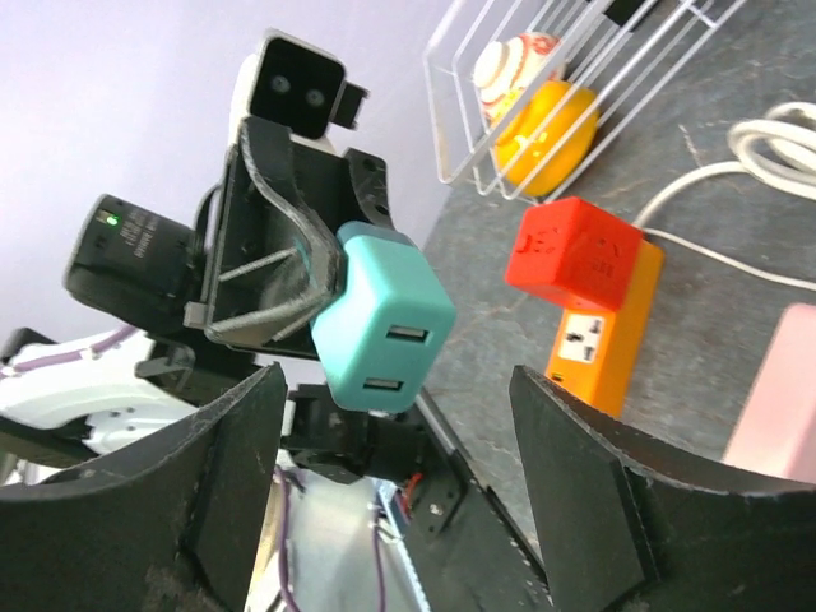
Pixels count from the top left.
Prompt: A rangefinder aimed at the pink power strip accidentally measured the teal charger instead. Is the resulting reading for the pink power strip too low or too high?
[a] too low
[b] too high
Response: [a]

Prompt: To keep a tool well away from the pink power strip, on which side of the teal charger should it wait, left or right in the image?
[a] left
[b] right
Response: [a]

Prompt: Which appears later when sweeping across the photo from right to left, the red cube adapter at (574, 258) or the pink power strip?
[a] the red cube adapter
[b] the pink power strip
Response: [a]

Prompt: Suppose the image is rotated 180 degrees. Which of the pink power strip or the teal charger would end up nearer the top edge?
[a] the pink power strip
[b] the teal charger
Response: [a]

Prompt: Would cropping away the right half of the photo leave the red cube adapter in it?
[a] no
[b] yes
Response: [a]

